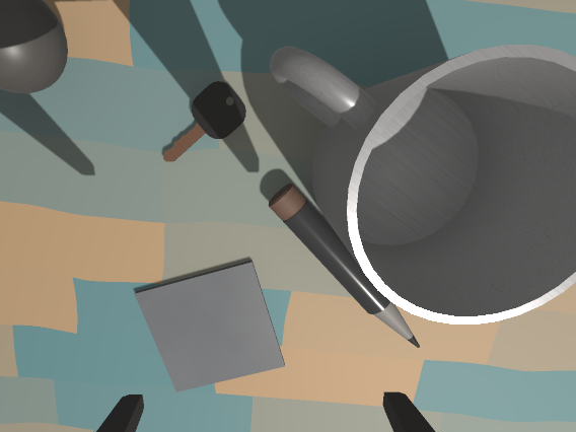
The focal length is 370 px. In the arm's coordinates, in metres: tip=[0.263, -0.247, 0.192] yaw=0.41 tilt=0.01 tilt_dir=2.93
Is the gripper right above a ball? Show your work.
Ball: at (9, 43)
Going straight down, the gripper lands at: (261, 274)
Offset right in the image ~ -0.093 m
Offset up in the image ~ 0.111 m
Image right, in the arm's axes = (cos(yaw), sin(yaw)) = (cos(0.41), sin(0.41)) = (0.917, 0.399)
Image up, in the arm's axes = (-sin(yaw), cos(yaw)) = (-0.399, 0.917)
Move = offset right * image right + offset up * image up = -0.093 * (0.917, 0.399) + 0.111 * (-0.399, 0.917) = (-0.130, 0.065) m
Goal = tip + move = (0.263, -0.247) + (-0.130, 0.065) = (0.133, -0.182) m
Distance to move = sqrt((-0.130)**2 + 0.065**2) = 0.145 m
Lined up (within 0.02 m)? 0.145 >= 0.02, so no
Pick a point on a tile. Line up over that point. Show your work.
Tile: at (212, 327)
Going straight down, the gripper lands at: (261, 274)
Offset right in the image ~ -0.030 m
Offset up in the image ~ -0.031 m
Image right, in the arm's axes = (cos(yaw), sin(yaw)) = (cos(0.41), sin(0.41)) = (0.917, 0.399)
Image up, in the arm's axes = (-sin(yaw), cos(yaw)) = (-0.399, 0.917)
Move = offset right * image right + offset up * image up = -0.030 * (0.917, 0.399) + (-0.031) * (-0.399, 0.917) = (-0.015, -0.040) m
Goal = tip + move = (0.263, -0.247) + (-0.015, -0.040) = (0.248, -0.287) m
Distance to move = sqrt((-0.015)**2 + (-0.040)**2) = 0.043 m
Lined up to begin with (within 0.02 m)? 0.043 >= 0.02, so no
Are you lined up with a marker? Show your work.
Marker: at (336, 257)
Going straight down, the gripper lands at: (261, 274)
Offset right in the image ~ 0.037 m
Offset up in the image ~ 0.015 m
Image right, in the arm's axes = (cos(yaw), sin(yaw)) = (cos(0.41), sin(0.41)) = (0.917, 0.399)
Image up, in the arm's axes = (-sin(yaw), cos(yaw)) = (-0.399, 0.917)
Move = offset right * image right + offset up * image up = 0.037 * (0.917, 0.399) + 0.015 * (-0.399, 0.917) = (0.028, 0.029) m
Goal = tip + move = (0.263, -0.247) + (0.028, 0.029) = (0.291, -0.218) m
Distance to move = sqrt(0.028**2 + 0.029**2) = 0.040 m
Lined up (within 0.02 m)? 0.040 >= 0.02, so no
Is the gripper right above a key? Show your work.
Key: at (211, 118)
Going straight down, the gripper lands at: (261, 274)
Offset right in the image ~ -0.023 m
Offset up in the image ~ 0.083 m
Image right, in the arm's axes = (cos(yaw), sin(yaw)) = (cos(0.41), sin(0.41)) = (0.917, 0.399)
Image up, in the arm's axes = (-sin(yaw), cos(yaw)) = (-0.399, 0.917)
Move = offset right * image right + offset up * image up = -0.023 * (0.917, 0.399) + 0.083 * (-0.399, 0.917) = (-0.054, 0.067) m
Goal = tip + move = (0.263, -0.247) + (-0.054, 0.067) = (0.209, -0.180) m
Distance to move = sqrt((-0.054)**2 + 0.067**2) = 0.086 m
Lined up (within 0.02 m)? 0.086 >= 0.02, so no
